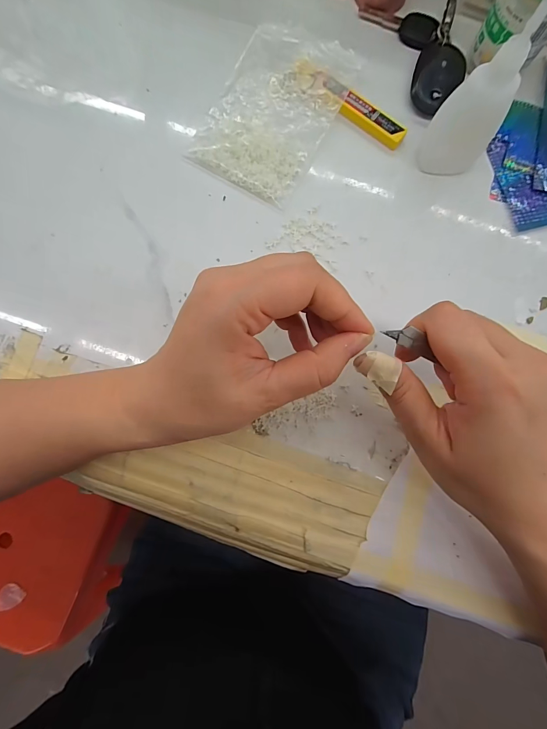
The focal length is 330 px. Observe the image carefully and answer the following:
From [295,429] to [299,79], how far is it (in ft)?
0.871

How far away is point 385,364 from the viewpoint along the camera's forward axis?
6.15 inches

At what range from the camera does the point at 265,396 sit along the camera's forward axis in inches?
6.02

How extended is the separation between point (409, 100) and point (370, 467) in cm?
28.7

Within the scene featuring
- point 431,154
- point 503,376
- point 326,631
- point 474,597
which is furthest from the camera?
point 326,631

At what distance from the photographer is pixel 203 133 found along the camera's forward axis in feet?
0.838

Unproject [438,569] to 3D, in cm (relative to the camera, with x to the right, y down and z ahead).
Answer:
(10.9, 13.6, 21.7)

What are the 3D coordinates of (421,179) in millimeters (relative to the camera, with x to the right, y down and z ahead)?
(114, -144, 254)

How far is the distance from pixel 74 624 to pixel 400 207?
680 millimetres

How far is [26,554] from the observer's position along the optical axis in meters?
0.511

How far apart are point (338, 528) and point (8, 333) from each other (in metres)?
0.267

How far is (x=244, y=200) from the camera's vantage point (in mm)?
251

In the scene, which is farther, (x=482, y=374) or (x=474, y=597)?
(x=474, y=597)

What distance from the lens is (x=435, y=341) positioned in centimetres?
15.5

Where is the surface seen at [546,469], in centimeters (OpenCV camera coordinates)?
(12.1, 4.7, 14.6)

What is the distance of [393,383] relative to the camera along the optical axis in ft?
0.525

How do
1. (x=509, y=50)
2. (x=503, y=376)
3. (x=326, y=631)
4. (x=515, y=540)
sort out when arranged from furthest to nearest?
(x=326, y=631) → (x=509, y=50) → (x=515, y=540) → (x=503, y=376)

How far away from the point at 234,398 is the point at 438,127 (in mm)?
236

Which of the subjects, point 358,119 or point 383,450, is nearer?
point 383,450

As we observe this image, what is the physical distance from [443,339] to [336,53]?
24.2cm

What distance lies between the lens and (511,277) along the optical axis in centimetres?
24.3

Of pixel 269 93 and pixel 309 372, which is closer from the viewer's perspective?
pixel 309 372

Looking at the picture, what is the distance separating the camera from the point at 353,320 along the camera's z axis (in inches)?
5.93
